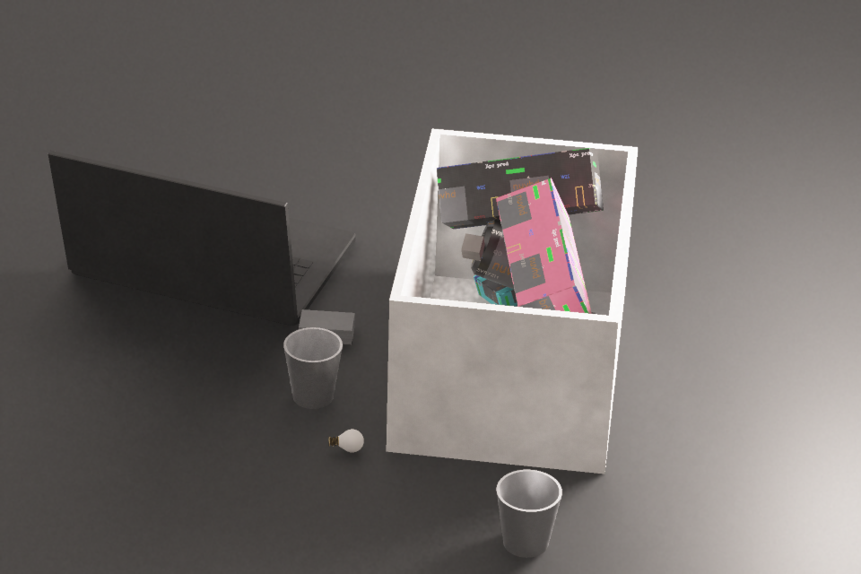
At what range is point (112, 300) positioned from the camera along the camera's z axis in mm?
3097

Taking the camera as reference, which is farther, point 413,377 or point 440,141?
point 440,141

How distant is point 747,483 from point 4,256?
102.9 centimetres

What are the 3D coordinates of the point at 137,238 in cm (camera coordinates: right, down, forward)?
(-37.1, -6.2, 305.0)

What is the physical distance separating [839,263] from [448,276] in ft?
1.719

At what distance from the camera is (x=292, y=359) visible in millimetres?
2878

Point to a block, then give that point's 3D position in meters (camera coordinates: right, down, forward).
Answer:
(473, 247), at (0.051, -0.048, 2.911)

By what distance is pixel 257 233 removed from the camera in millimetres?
2967

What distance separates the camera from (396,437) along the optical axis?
2.845 meters

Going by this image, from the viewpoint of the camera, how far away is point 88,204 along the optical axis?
9.970 feet

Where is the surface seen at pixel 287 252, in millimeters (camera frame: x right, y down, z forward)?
(-176, -43, 2972)

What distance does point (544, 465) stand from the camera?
2.840 m

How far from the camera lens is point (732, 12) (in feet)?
12.406

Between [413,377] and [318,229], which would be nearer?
[413,377]

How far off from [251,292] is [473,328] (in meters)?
0.411

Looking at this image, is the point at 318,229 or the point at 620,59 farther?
the point at 620,59

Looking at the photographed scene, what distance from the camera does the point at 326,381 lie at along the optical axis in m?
2.899

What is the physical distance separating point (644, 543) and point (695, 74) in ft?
3.545
